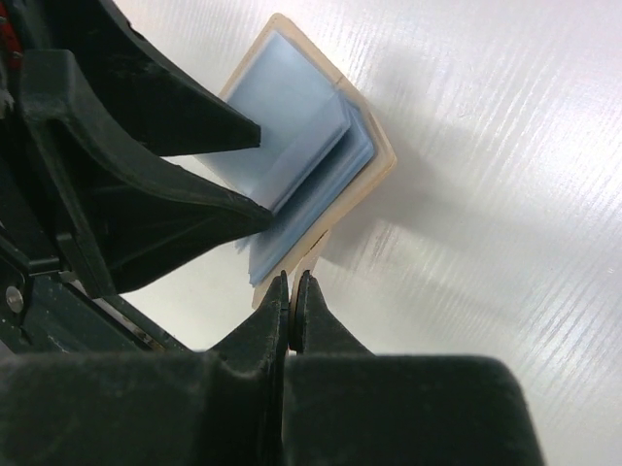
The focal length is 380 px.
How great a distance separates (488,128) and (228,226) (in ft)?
0.45

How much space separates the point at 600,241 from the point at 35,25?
0.24 meters

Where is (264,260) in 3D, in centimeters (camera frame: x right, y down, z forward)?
(-2.4, 1.2, 18.5)

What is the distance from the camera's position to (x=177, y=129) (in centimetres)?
19.1

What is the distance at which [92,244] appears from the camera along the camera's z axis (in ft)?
0.42

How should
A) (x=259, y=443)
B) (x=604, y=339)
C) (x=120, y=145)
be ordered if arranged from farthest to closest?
(x=604, y=339) > (x=120, y=145) > (x=259, y=443)

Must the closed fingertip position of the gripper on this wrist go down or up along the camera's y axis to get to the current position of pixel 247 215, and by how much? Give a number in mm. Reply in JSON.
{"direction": "up", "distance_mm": 29}

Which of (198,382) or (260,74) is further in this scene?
(260,74)

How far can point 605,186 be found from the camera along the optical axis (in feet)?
0.57

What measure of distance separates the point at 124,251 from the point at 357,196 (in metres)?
0.10

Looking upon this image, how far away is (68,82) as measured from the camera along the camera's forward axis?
0.291ft

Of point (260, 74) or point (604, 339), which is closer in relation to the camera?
point (604, 339)

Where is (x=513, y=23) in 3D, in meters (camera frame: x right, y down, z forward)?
(0.095, -0.101, 0.180)

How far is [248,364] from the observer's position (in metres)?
0.07

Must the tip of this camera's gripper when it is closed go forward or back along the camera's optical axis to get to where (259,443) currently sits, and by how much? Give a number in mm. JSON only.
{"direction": "back", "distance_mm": 88}

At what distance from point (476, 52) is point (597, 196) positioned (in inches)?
3.53

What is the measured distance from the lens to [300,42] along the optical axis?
0.22 m

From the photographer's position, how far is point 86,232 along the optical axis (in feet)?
0.40

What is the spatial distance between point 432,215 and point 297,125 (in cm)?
9.1

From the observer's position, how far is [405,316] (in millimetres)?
225

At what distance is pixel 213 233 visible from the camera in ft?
0.56

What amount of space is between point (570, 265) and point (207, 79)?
24.4cm

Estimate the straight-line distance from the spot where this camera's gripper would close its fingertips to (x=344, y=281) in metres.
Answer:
0.09

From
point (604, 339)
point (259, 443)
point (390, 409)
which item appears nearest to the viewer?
point (390, 409)

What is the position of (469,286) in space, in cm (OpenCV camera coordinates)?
(8.5, 2.8, 20.7)

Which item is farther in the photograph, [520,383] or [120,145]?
[520,383]

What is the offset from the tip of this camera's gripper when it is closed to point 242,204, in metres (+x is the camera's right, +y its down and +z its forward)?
(-0.025, -0.033, 0.019)
